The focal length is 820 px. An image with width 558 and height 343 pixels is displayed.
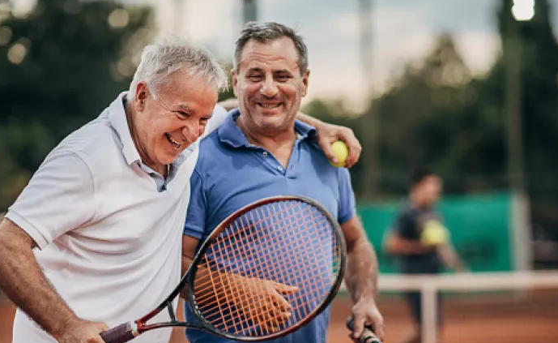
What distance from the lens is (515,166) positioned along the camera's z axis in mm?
19451

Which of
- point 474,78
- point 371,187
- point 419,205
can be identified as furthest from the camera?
point 474,78

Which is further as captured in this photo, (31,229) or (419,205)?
(419,205)

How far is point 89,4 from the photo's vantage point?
22.8 metres

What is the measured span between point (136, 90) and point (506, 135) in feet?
94.5

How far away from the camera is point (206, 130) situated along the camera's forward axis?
10.1ft

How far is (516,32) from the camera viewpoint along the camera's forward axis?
103 ft

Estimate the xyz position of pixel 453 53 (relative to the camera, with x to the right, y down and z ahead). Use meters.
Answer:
(9.24, -6.20, 43.35)

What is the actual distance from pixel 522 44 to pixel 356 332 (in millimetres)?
30390

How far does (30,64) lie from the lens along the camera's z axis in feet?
71.3

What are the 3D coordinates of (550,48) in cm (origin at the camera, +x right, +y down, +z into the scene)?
(1059, -480, 3203)

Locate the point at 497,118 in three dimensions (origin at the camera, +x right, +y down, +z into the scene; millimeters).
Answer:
(8247, -1985, 30938)

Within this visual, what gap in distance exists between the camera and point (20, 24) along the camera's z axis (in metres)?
21.5

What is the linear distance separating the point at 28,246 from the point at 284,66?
3.76 ft

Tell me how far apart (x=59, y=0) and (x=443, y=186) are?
1196 centimetres

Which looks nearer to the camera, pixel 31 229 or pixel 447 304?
pixel 31 229

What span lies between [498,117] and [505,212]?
59.3 feet

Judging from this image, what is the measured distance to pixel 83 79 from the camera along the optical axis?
22238 mm

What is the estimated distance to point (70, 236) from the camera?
251 centimetres

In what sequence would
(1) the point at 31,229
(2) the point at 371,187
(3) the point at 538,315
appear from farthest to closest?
1. (2) the point at 371,187
2. (3) the point at 538,315
3. (1) the point at 31,229

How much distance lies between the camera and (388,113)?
40001mm

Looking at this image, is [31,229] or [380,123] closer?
[31,229]

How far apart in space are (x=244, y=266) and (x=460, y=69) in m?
40.5
